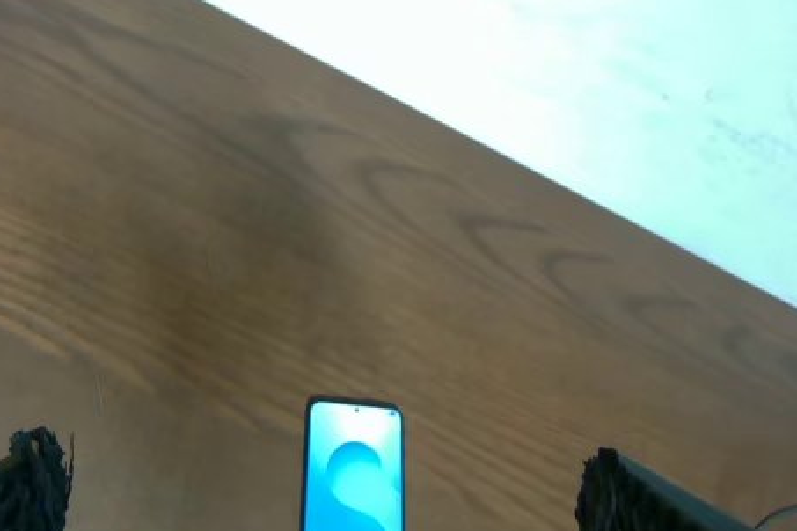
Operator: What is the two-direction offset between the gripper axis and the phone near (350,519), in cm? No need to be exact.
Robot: Right by 2 centimetres; down by 25 centimetres
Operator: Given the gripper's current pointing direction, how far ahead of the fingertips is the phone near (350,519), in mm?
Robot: Roughly 211 millimetres
